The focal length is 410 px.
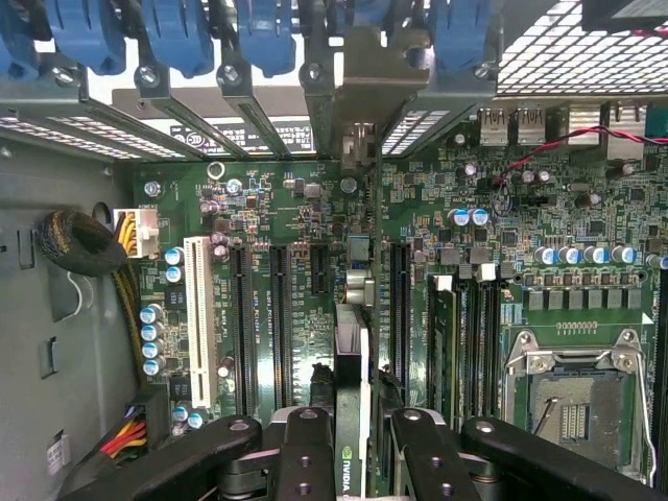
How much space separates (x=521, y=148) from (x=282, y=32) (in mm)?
157

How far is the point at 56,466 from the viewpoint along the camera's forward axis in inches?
6.24

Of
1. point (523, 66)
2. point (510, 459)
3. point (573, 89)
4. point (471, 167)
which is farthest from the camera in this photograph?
point (471, 167)

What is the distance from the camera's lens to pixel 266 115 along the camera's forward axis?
124 millimetres

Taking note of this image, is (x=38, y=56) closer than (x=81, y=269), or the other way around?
(x=38, y=56)

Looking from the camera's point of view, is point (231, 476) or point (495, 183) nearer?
point (231, 476)

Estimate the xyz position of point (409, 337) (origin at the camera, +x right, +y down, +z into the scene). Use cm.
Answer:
(4.0, 4.3, 21.4)

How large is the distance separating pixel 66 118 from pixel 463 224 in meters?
0.17

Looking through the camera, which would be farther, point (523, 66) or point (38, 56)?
point (523, 66)

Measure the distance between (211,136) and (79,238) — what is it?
64 mm

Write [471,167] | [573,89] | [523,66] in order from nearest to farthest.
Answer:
[523,66]
[573,89]
[471,167]

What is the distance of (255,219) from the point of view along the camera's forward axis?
210mm

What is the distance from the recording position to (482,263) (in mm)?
210

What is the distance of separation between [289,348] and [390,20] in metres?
0.16

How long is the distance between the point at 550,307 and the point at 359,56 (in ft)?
0.56

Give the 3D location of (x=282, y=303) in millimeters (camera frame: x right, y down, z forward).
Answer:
(-26, 25, 214)

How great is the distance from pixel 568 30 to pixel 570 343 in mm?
165

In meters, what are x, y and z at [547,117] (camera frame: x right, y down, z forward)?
(0.100, -0.065, 0.191)

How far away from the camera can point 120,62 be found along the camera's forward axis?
9.4 centimetres

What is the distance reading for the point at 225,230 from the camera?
210mm

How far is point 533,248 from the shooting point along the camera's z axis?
0.21 meters

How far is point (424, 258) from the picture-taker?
0.697 feet

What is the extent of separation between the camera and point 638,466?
222mm
